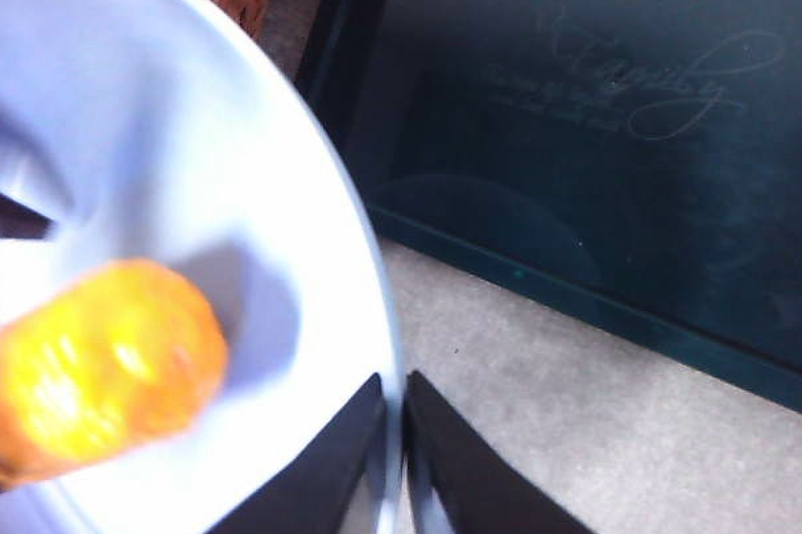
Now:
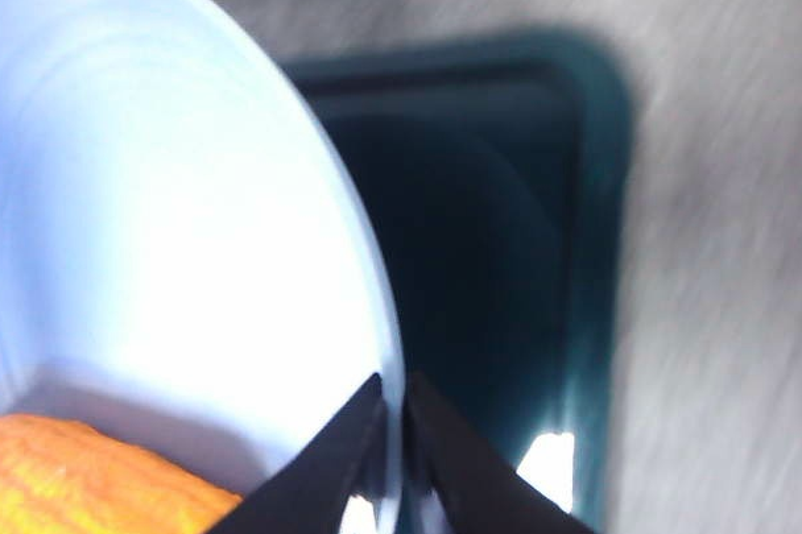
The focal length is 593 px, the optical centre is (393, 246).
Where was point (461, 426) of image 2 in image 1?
on the gripper
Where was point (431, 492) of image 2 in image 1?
on the gripper
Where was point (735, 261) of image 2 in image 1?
out of view
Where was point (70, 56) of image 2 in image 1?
out of view
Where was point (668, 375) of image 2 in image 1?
out of view
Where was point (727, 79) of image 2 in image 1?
out of view
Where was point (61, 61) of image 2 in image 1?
out of view
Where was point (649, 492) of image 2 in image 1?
out of view
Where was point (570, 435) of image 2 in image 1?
out of view
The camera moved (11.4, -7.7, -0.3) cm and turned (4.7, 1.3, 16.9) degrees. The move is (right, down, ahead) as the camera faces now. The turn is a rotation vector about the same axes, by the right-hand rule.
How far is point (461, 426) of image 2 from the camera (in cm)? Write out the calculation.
Same point in image 1: it moves with the camera, so can't triangulate
Depth ≈ 9.4 cm
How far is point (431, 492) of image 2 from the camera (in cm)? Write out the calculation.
Same point in image 1: it moves with the camera, so can't triangulate
Depth ≈ 8.4 cm
